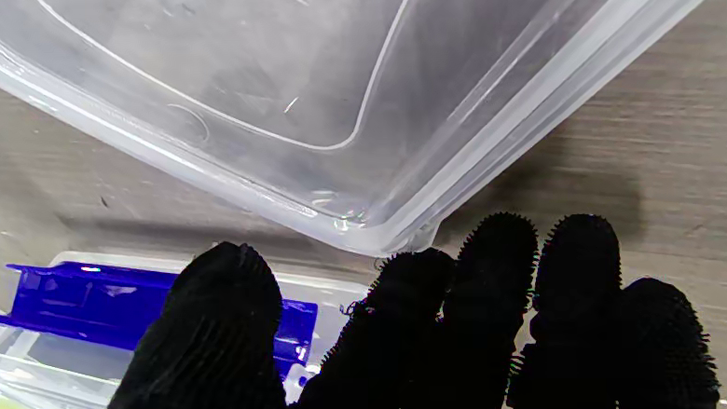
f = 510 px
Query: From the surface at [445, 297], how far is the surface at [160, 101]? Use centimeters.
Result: 9.6
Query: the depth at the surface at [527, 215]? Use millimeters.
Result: 139
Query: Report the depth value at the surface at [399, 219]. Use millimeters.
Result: 154
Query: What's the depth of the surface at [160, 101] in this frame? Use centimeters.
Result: 14.6
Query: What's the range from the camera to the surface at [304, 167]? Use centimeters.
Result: 15.0
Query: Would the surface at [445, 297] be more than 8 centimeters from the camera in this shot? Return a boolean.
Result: true
